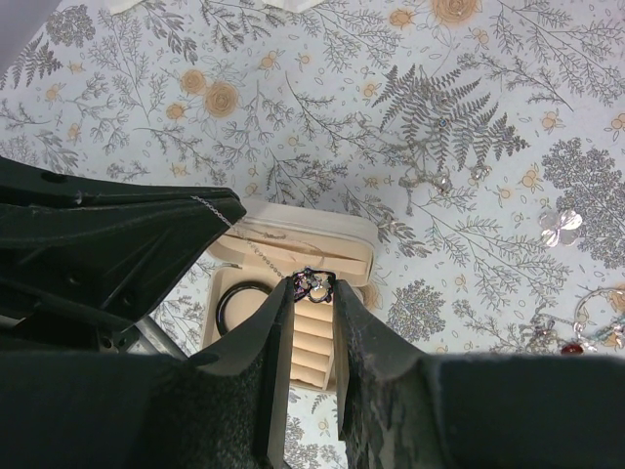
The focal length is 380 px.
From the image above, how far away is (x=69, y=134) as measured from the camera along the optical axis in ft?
1.48

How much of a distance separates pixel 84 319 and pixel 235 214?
82 mm

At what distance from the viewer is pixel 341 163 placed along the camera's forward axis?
0.40m

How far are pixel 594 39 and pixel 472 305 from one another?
281 mm

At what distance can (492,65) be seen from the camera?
37.8 centimetres

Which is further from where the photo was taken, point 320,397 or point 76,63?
point 76,63

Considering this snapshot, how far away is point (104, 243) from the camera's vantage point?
160 millimetres

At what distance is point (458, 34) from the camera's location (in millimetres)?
384

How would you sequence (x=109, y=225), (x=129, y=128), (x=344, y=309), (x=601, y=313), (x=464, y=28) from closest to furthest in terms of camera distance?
(x=344, y=309), (x=109, y=225), (x=601, y=313), (x=464, y=28), (x=129, y=128)

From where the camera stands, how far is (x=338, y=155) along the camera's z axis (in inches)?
15.74

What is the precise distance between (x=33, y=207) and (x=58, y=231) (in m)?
0.01

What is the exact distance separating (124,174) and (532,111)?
17.39 inches

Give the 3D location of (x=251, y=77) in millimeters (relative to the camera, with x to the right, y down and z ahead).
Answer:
(-71, -177, 418)

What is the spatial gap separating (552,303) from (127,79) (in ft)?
1.70

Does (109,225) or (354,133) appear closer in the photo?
(109,225)

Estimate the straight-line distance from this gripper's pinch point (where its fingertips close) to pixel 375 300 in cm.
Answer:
25.2

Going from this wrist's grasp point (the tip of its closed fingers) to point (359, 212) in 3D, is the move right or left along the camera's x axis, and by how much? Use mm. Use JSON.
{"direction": "right", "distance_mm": 46}

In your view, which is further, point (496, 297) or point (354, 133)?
point (354, 133)

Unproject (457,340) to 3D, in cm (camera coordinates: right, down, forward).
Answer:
(14.0, 10.0, 37.5)

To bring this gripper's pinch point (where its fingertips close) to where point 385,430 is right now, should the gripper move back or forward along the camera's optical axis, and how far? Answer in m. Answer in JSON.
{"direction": "back", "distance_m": 0.100}

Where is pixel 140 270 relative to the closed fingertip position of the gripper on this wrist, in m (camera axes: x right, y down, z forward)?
(-0.082, -0.004, 0.029)

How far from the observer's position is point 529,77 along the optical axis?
37.2cm

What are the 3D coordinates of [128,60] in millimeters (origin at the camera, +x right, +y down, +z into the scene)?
(-219, -209, 443)

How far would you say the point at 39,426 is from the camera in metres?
0.03

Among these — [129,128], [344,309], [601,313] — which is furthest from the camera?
[129,128]

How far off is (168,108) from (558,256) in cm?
43.8

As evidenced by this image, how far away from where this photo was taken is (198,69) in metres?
0.43
